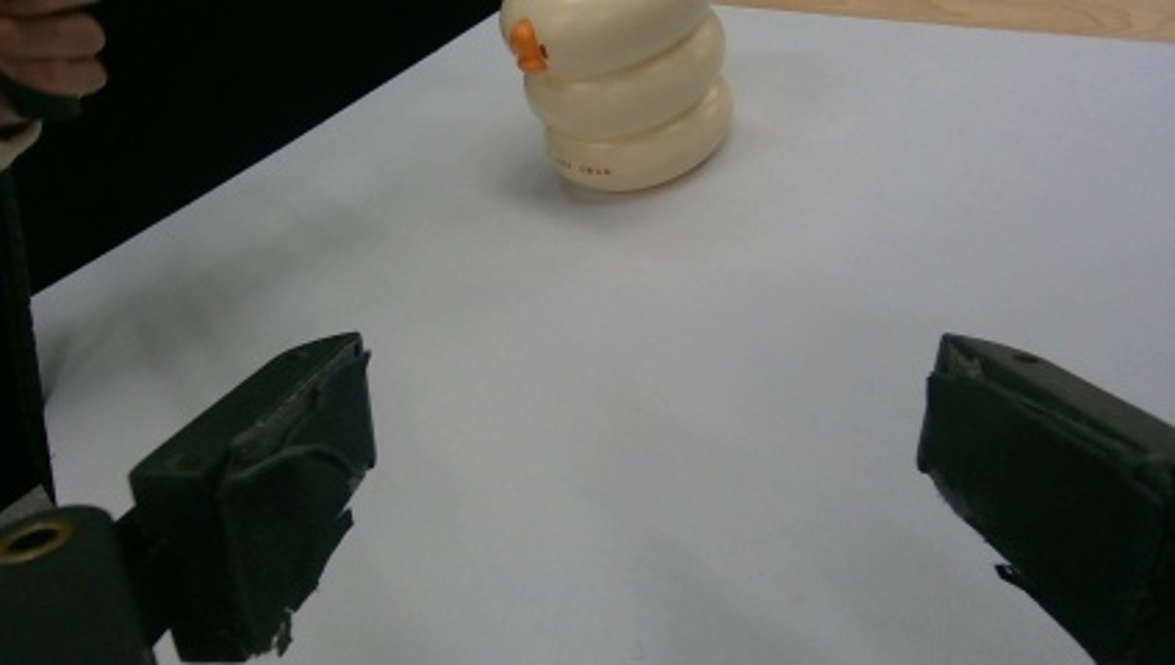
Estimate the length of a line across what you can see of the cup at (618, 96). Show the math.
True size ≈ 10.1 cm
Endpoints: (527, 96), (727, 96)
Size in pixels = 727 - 527 = 200 px
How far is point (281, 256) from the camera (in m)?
0.371
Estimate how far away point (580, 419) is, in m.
0.228
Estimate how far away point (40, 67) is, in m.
0.265
